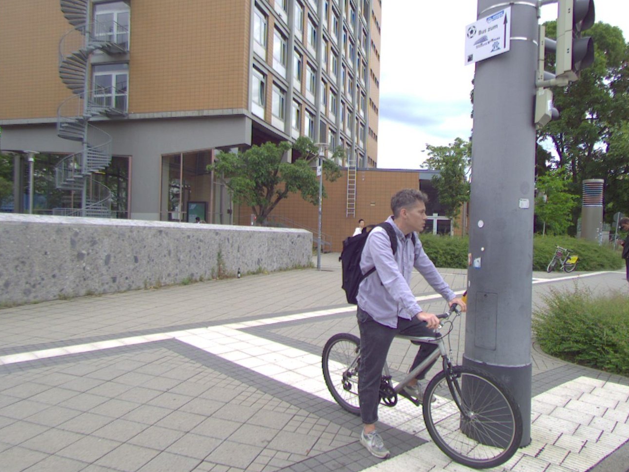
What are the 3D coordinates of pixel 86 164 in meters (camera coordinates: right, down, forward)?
(-12.97, -3.90, 27.85)

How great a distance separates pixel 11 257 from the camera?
25.0 feet

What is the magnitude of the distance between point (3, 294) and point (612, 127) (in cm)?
1194

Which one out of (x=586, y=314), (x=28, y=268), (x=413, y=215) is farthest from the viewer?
(x=28, y=268)

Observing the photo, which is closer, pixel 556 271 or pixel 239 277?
pixel 239 277

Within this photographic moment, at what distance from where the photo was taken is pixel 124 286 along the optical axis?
9.63 meters

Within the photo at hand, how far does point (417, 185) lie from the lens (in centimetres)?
321

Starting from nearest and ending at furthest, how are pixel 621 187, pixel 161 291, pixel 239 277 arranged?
pixel 161 291 → pixel 239 277 → pixel 621 187

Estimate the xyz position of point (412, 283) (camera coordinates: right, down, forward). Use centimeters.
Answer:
(68, 32, 338)

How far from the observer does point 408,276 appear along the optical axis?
335cm

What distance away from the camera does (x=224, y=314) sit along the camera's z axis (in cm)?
751

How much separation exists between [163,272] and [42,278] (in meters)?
2.82

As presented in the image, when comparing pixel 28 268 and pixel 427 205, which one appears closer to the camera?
pixel 427 205

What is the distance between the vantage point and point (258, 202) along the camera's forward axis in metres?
26.1

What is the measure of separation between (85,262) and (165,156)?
862 inches

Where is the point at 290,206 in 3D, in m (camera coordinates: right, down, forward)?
(-1.46, -1.76, 30.49)

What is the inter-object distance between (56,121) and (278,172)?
495 inches

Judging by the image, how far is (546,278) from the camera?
51.7 feet

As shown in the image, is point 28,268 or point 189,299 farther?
point 189,299

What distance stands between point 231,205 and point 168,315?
23430mm

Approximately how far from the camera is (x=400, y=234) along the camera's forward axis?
10.9 ft

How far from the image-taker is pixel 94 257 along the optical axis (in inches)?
356

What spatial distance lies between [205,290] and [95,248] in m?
2.24
